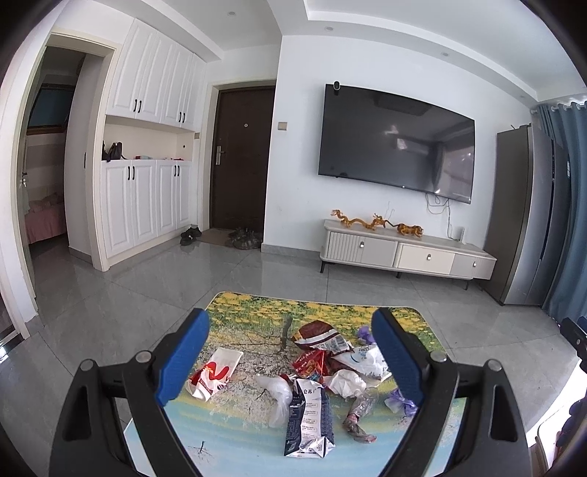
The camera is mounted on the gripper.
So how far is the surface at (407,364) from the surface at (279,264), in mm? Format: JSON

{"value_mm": 1967}

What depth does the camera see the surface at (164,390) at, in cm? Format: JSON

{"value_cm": 6.0}

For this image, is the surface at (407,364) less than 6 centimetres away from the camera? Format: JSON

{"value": false}

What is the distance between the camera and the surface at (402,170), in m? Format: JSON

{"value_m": 1.749}

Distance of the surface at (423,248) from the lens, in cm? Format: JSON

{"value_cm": 168.8}

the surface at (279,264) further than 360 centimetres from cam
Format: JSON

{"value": false}

